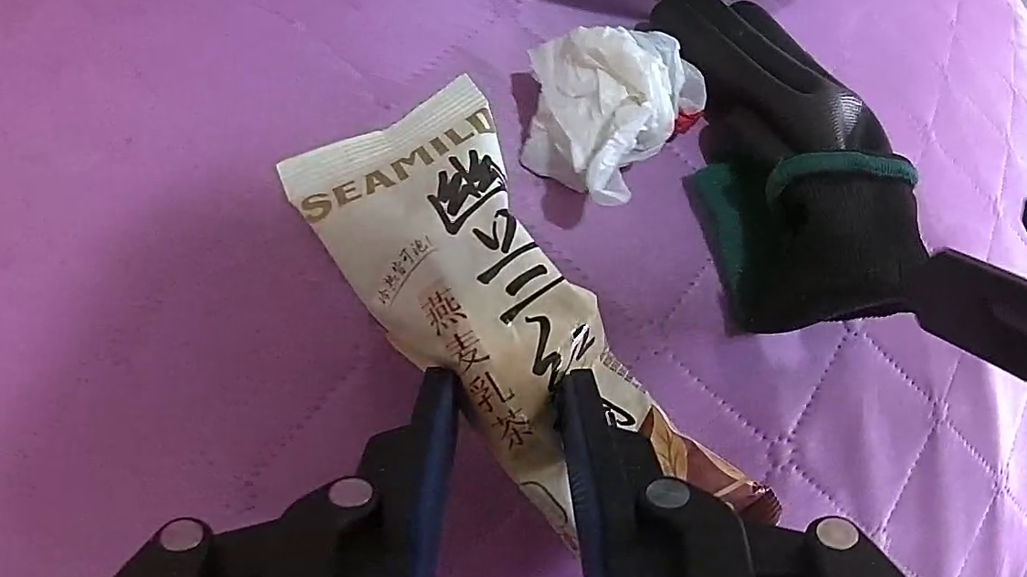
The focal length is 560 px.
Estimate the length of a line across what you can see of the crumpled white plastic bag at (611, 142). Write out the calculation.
True span: about 5.5 cm
Edge pixels: (605, 206), (623, 27)
Span in pixels = sqrt((623 - 605)^2 + (206 - 27)^2) = 180 px
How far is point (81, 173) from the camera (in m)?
0.15
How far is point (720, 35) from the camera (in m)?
0.18
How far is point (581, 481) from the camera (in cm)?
8.8
